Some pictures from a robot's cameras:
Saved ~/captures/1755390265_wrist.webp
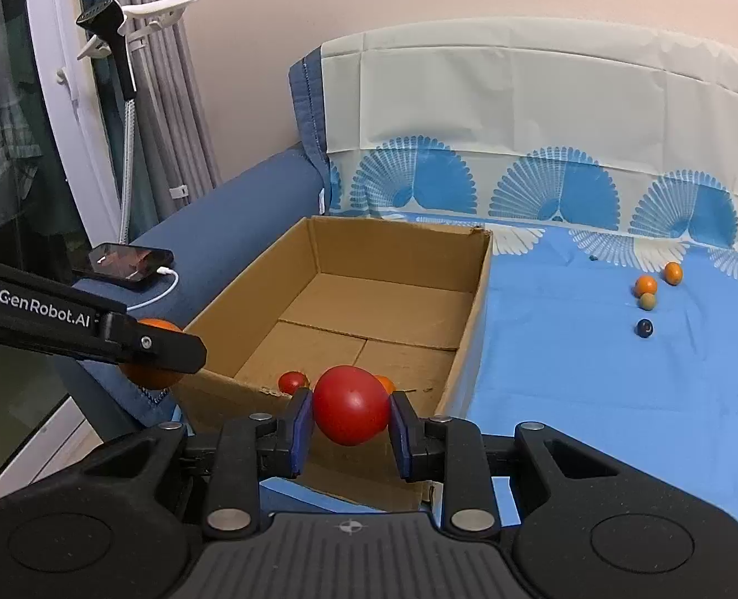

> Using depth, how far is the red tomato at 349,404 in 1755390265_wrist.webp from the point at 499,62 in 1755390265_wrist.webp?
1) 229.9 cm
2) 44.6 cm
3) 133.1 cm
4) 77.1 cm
4
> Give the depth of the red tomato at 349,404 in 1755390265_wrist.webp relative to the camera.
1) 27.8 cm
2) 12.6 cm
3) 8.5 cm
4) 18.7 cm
2
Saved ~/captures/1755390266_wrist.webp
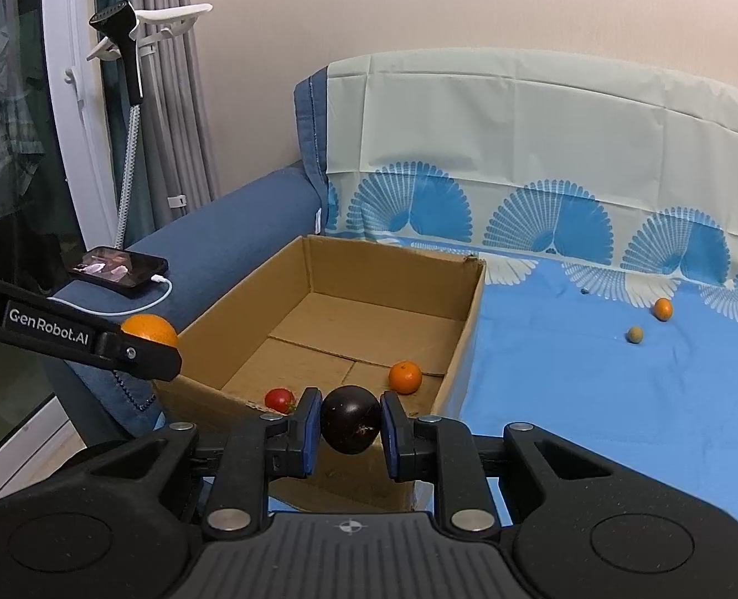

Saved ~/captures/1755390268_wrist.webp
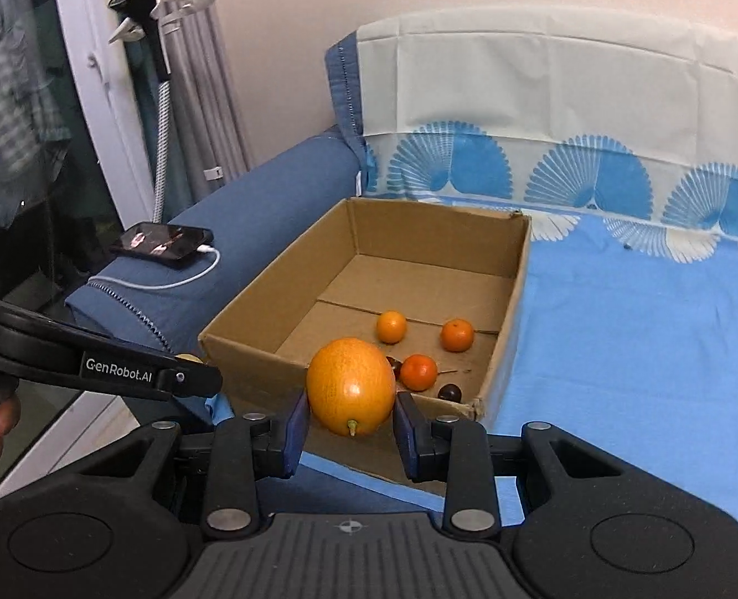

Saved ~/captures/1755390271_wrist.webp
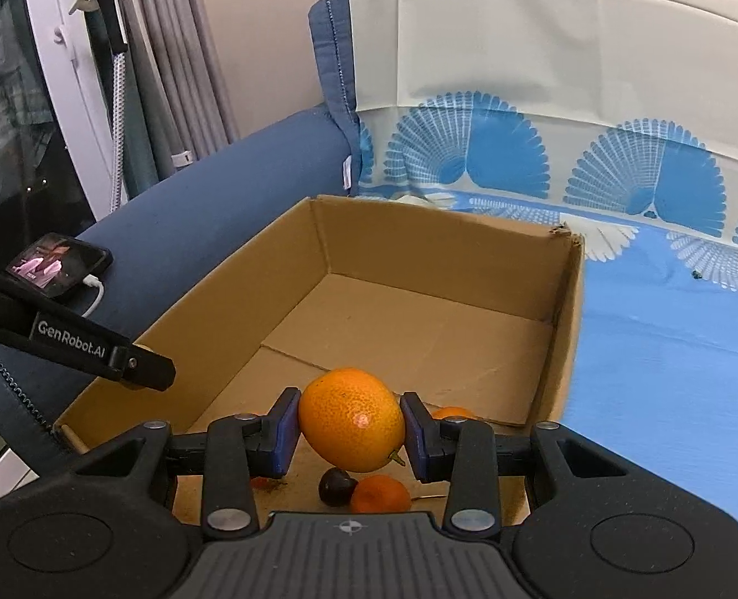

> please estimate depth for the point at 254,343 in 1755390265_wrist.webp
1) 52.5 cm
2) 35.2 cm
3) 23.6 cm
1
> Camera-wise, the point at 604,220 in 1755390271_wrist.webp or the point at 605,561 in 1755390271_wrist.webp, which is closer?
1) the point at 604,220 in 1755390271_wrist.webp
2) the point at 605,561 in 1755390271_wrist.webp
2
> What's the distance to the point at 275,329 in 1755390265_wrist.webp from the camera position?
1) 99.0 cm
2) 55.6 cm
2
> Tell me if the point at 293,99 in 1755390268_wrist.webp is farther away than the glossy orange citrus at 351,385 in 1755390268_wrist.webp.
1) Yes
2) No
1
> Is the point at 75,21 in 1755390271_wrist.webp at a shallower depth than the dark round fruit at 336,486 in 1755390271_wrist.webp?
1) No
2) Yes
1
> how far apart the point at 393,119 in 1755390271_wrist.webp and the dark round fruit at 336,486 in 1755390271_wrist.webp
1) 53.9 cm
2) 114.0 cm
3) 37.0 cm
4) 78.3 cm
1
